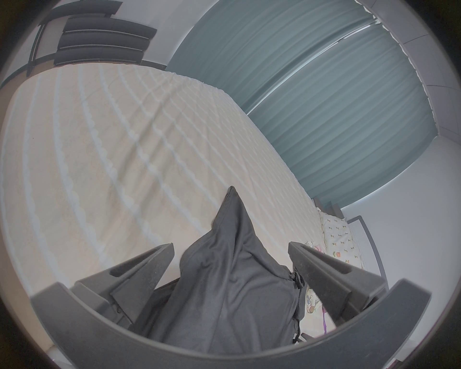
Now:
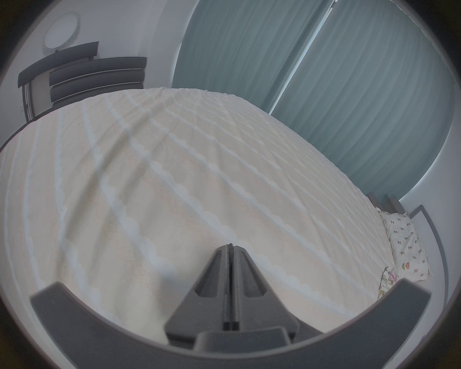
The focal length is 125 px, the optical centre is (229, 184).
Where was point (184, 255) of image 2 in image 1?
[191, 163]
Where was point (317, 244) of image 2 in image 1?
[251, 188]
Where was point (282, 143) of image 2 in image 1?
[247, 137]
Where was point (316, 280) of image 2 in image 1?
[247, 201]
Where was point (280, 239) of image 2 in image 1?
[230, 175]
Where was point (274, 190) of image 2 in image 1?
[232, 157]
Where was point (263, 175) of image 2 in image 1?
[228, 149]
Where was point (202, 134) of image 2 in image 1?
[199, 118]
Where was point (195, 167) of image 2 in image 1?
[195, 134]
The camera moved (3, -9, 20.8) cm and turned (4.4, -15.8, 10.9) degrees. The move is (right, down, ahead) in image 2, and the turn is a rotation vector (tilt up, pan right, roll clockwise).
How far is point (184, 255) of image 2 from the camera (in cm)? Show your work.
Match in image 1: (191, 163)
Lens distortion: too large to triangulate
Depth by eye: about 11.4 cm
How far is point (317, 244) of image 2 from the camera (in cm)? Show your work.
Match in image 1: (251, 188)
Lens distortion: too large to triangulate
Depth by eye: about 19.1 cm
